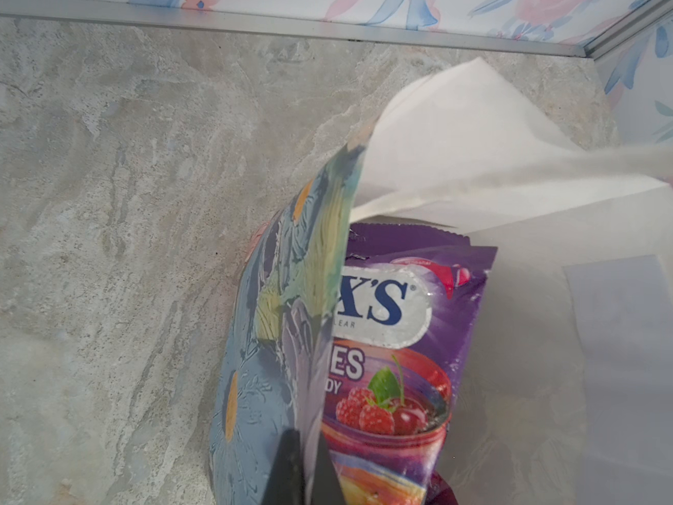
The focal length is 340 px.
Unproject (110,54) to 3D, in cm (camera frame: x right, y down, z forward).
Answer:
(-21.9, -17.9, 31.4)

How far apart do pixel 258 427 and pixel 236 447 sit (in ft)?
0.11

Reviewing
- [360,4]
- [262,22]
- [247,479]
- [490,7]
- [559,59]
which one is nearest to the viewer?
[247,479]

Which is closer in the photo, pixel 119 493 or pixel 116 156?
pixel 119 493

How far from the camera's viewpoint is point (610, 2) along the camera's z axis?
0.62 m

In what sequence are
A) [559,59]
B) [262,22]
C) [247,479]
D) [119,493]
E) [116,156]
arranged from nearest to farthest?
[247,479] → [119,493] → [116,156] → [262,22] → [559,59]

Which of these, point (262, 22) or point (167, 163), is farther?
point (262, 22)

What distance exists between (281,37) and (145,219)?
257 mm

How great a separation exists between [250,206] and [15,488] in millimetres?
275

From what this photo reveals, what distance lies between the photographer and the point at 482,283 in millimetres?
150

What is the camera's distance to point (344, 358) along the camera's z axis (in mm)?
135

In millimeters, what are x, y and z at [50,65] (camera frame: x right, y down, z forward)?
(-260, -158, 289)

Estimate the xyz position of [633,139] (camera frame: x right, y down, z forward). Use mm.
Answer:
(574, -206, 725)

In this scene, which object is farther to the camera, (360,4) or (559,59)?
(559,59)

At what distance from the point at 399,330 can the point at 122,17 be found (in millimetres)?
395

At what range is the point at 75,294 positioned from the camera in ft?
0.88

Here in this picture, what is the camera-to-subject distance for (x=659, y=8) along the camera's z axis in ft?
2.13

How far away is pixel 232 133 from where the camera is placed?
1.164 feet

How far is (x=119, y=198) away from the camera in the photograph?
296 mm

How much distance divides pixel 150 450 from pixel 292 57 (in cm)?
40.4

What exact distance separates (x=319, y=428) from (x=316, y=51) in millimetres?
436

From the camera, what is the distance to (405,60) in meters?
0.48

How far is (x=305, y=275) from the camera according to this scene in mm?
100
